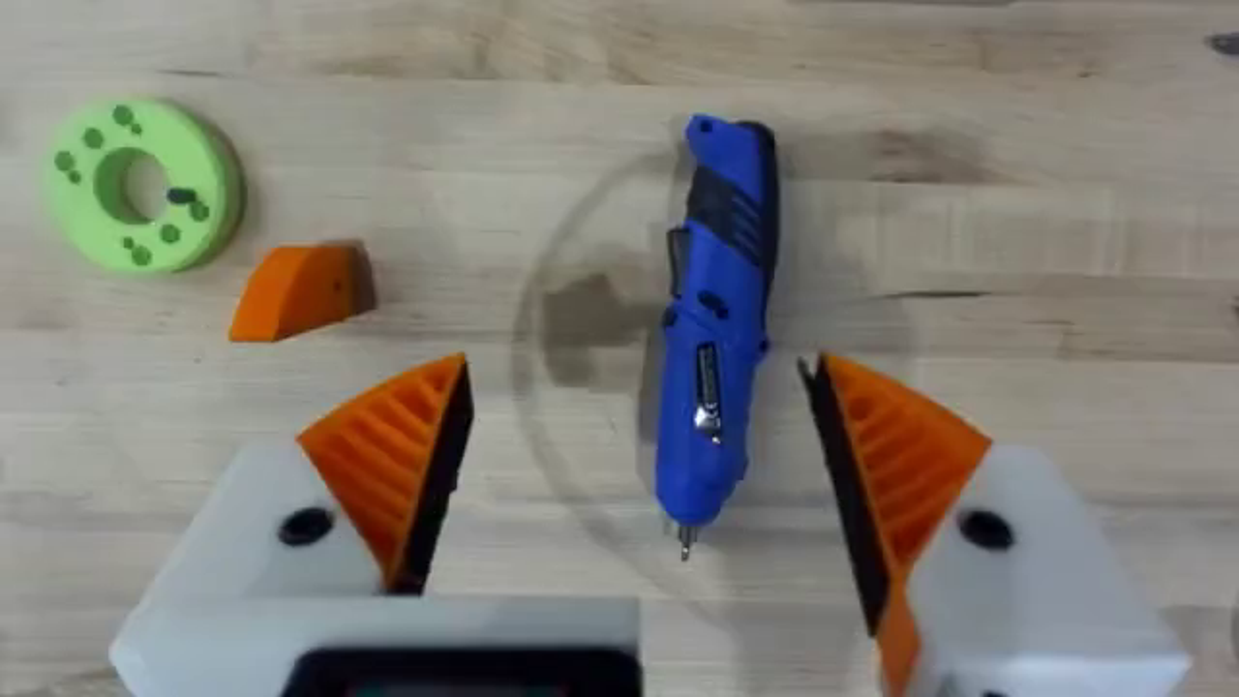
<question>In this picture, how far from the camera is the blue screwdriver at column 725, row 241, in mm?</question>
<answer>340 mm</answer>
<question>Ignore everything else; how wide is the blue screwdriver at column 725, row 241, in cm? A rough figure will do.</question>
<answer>5 cm</answer>
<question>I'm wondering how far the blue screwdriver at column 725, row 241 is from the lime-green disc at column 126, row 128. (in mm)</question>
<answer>299 mm</answer>
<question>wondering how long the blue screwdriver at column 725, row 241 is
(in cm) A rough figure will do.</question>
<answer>22 cm</answer>
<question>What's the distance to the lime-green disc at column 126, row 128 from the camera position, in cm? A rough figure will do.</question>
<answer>35 cm</answer>
